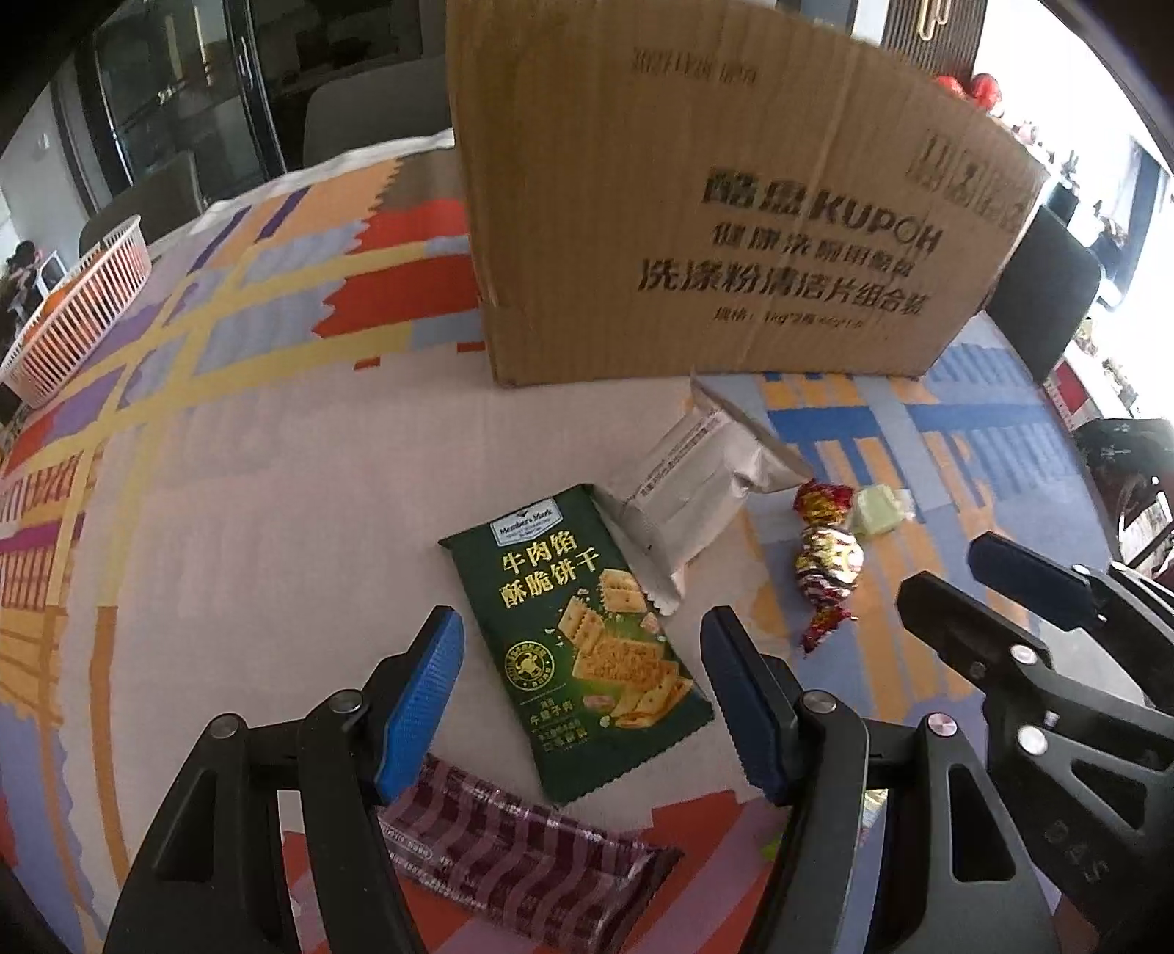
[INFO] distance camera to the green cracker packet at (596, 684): 115 mm
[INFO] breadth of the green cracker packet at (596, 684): 47 mm
